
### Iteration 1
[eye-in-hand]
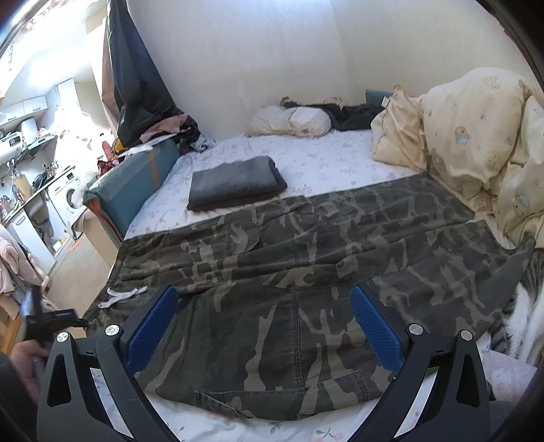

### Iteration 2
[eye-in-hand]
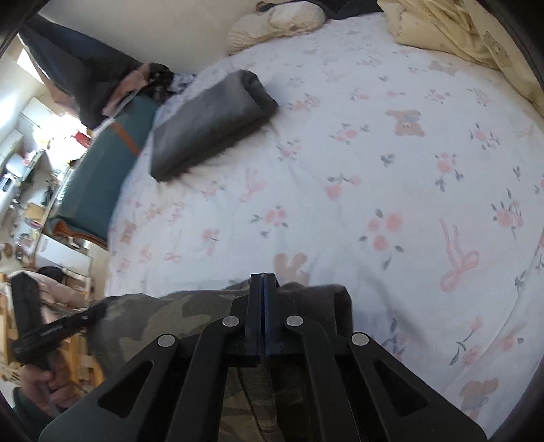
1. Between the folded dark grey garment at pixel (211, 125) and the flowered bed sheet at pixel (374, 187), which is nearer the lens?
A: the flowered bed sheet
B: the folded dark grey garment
A
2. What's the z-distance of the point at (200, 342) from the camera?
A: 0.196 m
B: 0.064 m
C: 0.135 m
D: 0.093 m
B
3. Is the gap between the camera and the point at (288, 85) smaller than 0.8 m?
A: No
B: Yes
B
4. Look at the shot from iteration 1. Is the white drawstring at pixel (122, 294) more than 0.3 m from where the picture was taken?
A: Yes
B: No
A
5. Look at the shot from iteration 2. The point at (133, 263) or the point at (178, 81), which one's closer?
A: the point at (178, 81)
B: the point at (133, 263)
B
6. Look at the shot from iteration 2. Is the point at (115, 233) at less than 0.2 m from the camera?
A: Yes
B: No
B
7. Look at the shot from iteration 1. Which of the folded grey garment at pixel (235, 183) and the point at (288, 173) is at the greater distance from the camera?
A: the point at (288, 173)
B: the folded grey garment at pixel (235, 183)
A
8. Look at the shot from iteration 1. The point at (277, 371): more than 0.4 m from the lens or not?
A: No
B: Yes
A
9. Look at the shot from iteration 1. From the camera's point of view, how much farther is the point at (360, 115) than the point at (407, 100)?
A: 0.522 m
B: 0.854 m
A
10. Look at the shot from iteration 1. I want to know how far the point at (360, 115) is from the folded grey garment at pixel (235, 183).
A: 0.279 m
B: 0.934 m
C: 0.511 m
B
